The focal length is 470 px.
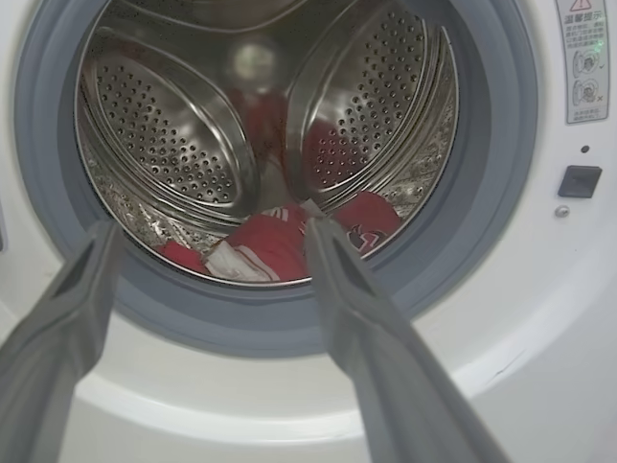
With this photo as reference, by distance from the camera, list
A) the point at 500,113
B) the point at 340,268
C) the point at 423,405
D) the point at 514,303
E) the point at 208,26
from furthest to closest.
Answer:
the point at 208,26 > the point at 514,303 > the point at 500,113 > the point at 340,268 > the point at 423,405

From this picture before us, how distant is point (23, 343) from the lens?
7.0 centimetres

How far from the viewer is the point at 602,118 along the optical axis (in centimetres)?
32.7

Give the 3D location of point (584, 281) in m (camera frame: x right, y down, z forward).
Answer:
(0.195, 0.035, 0.377)

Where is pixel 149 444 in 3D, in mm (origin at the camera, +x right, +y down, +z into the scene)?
(-142, 192, 416)

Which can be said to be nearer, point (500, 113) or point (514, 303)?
point (500, 113)

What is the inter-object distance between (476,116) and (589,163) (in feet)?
0.26

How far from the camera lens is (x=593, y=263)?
0.37 metres

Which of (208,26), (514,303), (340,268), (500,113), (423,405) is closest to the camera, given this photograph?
(423,405)

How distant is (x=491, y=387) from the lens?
1.348 feet

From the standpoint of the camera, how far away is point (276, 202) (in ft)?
2.52

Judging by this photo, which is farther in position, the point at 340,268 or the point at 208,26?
the point at 208,26

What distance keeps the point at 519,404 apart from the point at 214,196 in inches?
19.51

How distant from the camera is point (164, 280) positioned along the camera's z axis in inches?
16.19

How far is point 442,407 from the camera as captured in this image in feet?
0.22

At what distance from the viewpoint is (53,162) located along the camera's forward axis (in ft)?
0.98

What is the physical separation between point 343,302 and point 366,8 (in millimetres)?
646

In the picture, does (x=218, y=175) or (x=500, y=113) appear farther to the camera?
(x=218, y=175)

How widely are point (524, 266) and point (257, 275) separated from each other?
262 millimetres

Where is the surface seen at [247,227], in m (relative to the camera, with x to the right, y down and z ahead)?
(-0.084, -0.004, 0.637)

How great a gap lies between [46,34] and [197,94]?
0.41m

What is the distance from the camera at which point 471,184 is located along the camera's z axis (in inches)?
13.90

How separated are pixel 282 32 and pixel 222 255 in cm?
32.5
